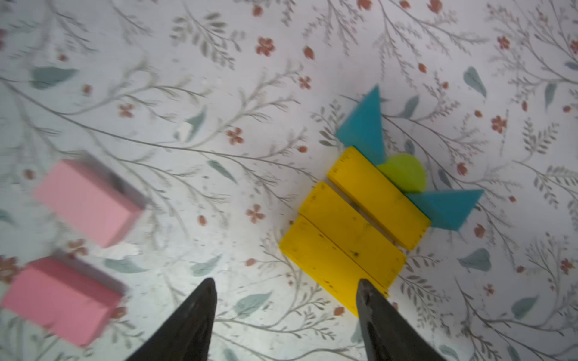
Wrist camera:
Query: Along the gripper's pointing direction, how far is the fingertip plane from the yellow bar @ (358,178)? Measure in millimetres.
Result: Around 85 millimetres.
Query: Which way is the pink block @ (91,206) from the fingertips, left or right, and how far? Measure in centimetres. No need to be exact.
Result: Left: 14 centimetres.
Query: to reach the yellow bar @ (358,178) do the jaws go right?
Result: Yes.
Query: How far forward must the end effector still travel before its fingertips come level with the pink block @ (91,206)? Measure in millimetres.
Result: Around 54 millimetres.
